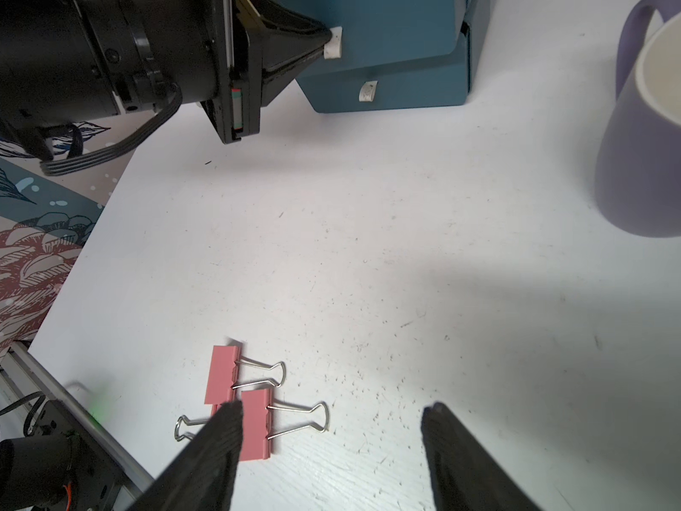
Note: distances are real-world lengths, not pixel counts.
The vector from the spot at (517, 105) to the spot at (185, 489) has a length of 33.9 centimetres.
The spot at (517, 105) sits 27.2 centimetres from the camera.
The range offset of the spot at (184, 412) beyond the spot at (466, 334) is 7.3 centimetres.
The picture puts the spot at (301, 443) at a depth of 24.0 centimetres.
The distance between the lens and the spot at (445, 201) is 26.6 centimetres.
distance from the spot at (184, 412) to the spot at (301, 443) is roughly 14.3 centimetres
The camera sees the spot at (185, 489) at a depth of 6.0 centimetres.
